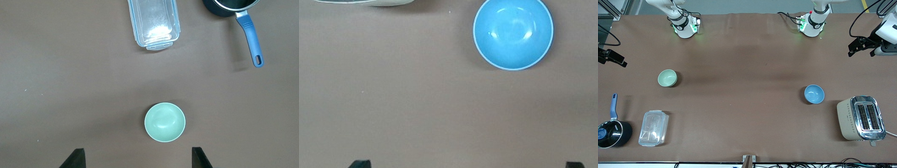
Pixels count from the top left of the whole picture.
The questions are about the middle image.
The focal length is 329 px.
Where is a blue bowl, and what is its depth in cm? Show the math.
Pixel: (513, 30)
Endpoints: (472, 30), (553, 30)
Size in pixels = 553 - 472 = 81 px
Physical size ~ 14.0 cm
Distance from the camera = focal length * physical size / size in pixels = 329 * 14.0 / 81 = 56.9 cm
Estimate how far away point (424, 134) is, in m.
0.640
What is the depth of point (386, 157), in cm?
64.9
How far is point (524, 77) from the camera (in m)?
0.623
